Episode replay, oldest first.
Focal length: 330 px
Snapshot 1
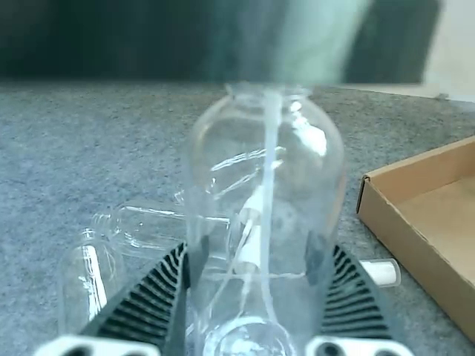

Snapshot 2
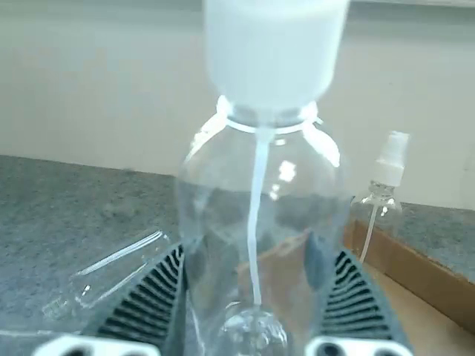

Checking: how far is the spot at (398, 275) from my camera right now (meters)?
Depth: 0.324 m.
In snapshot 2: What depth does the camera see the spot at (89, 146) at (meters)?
About 0.520 m.
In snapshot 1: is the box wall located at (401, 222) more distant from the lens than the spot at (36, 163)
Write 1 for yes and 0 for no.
0
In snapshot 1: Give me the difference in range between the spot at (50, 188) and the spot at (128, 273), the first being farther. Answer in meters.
The gap is 0.086 m.
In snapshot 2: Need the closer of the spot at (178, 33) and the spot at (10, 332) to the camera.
Pretty sure it's the spot at (10, 332).
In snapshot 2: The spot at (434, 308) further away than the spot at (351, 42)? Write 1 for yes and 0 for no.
0
